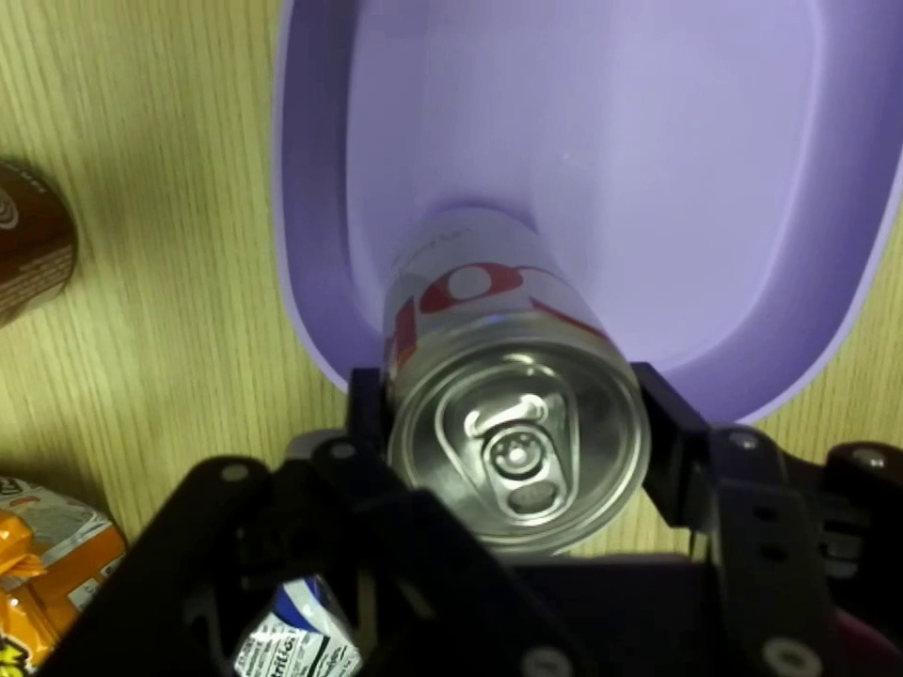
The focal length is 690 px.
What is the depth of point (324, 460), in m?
0.118
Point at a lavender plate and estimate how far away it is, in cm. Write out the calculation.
Position in the image: (684, 130)
Opposite edges: (276, 210), (895, 210)
Span in the image = 895 − 276 = 619 px
True span ≈ 18.4 cm
Depth = focal length × true span / span in the image = 690 × 18.4 / 619 = 20.5 cm
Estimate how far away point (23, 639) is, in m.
0.252
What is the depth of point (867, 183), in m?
0.207
